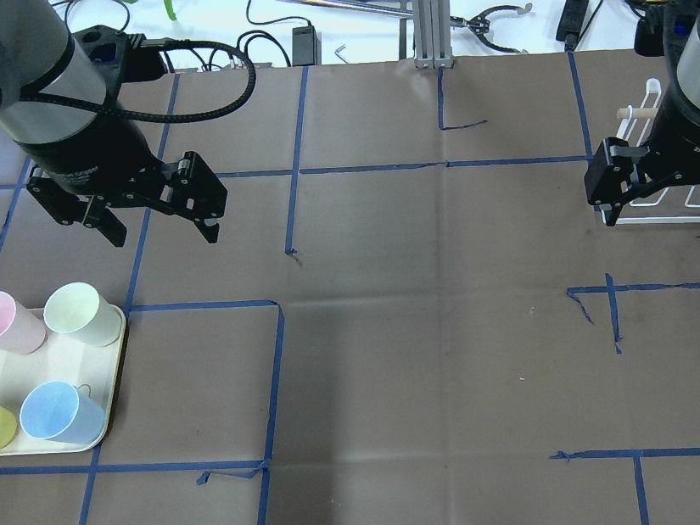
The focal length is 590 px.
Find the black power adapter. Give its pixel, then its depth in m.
(305, 41), 1.216 m
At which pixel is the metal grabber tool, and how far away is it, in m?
(479, 24), 1.206 m
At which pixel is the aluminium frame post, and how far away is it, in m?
(433, 49), 1.033 m
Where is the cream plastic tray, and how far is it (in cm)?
(57, 398), 80.2 cm
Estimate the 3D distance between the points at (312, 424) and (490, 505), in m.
0.261
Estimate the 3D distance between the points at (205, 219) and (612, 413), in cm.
56.5
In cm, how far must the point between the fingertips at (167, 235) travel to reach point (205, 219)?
6.3
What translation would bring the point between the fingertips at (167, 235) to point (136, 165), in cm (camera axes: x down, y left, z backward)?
-4.0, -2.7, 11.5
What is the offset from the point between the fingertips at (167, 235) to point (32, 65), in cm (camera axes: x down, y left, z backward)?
-7.7, -1.5, 21.5
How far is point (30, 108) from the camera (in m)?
0.375
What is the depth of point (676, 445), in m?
0.776
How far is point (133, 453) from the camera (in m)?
0.810
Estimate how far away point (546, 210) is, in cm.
93.8
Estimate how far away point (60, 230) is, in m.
0.981
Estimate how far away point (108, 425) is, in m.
0.824
